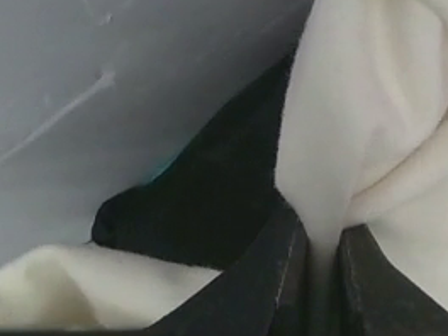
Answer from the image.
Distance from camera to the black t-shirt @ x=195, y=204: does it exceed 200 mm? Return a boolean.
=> True
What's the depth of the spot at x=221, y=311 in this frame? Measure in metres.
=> Looks like 0.087 m.
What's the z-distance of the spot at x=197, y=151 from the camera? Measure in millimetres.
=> It's 317 mm away.
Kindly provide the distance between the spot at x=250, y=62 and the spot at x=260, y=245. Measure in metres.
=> Roughly 0.163 m.
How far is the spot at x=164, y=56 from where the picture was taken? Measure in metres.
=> 0.222 m or so.
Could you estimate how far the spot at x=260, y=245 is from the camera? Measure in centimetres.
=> Somewhere near 11.4 cm.
